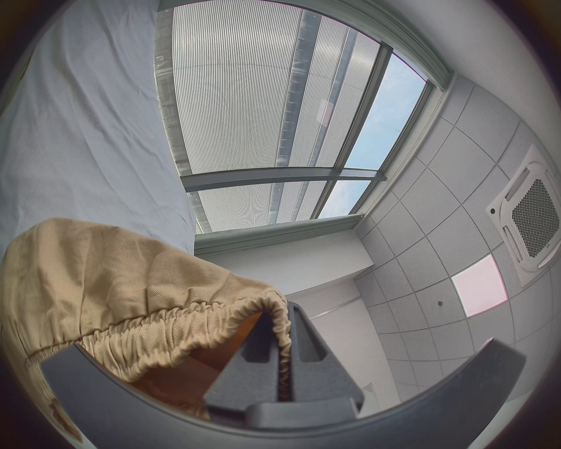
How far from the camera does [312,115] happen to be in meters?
1.122

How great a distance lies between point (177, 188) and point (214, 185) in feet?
1.171

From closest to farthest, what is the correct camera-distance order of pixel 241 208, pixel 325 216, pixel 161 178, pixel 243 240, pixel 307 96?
pixel 161 178
pixel 307 96
pixel 241 208
pixel 243 240
pixel 325 216

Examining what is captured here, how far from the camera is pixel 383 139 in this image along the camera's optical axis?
4.915 ft

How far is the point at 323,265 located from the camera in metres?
2.215

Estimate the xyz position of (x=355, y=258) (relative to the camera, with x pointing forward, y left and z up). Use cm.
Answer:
(237.9, -128.5, -56.6)

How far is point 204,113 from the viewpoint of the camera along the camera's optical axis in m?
0.871

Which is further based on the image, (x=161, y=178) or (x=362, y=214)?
(x=362, y=214)

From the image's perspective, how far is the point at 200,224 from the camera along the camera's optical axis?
5.387 ft

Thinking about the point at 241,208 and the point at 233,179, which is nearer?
the point at 233,179

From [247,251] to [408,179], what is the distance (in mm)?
2440

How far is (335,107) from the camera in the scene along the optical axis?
1.094m

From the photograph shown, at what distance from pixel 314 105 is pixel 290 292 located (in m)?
2.096

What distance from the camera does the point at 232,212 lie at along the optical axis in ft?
5.488

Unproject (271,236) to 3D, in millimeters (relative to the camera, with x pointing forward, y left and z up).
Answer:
(2064, 112, -151)

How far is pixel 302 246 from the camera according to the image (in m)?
2.354

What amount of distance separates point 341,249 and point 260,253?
4.427 ft

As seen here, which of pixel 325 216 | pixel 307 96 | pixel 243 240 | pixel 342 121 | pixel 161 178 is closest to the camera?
pixel 161 178

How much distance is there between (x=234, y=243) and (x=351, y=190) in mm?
1807

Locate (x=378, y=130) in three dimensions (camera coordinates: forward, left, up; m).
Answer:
(1.384, -1.150, 1.096)

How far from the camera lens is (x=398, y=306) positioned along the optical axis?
1.796m

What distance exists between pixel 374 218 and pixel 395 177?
741mm
